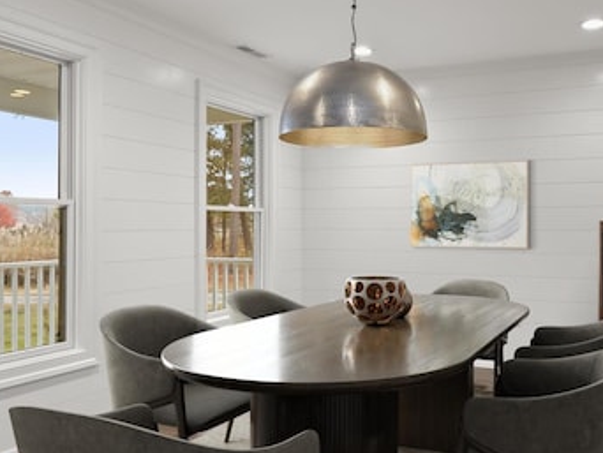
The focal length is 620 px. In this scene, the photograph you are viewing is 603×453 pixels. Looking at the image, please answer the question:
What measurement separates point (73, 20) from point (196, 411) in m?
2.51

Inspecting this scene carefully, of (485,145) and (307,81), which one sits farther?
(485,145)

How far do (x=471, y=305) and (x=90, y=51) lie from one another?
2.72 meters

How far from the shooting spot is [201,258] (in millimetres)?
4821

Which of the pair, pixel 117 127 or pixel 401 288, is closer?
pixel 401 288

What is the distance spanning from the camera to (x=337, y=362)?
6.33 ft

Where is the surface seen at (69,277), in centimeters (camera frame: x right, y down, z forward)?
(-135, 30, 394)

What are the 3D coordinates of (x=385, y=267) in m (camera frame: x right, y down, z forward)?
(0.78, 0.37, 5.69)

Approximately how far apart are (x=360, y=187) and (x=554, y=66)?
6.65 feet

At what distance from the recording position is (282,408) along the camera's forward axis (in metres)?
2.08

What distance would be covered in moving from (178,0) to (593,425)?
11.5 feet

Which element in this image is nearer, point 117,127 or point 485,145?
point 117,127

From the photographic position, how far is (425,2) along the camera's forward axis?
3.85m

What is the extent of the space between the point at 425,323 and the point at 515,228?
276cm

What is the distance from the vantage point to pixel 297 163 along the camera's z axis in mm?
6045

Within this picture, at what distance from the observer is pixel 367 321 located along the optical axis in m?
2.64

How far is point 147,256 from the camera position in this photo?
4.37m

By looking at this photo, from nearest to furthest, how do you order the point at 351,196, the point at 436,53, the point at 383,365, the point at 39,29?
the point at 383,365, the point at 39,29, the point at 436,53, the point at 351,196

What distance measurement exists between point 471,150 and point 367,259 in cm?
139

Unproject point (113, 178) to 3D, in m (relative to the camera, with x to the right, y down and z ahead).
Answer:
(-1.16, -0.30, 4.13)

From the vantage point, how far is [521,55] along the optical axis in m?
4.93

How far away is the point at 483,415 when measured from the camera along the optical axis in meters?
1.86

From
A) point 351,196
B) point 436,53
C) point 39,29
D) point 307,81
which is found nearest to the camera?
point 307,81
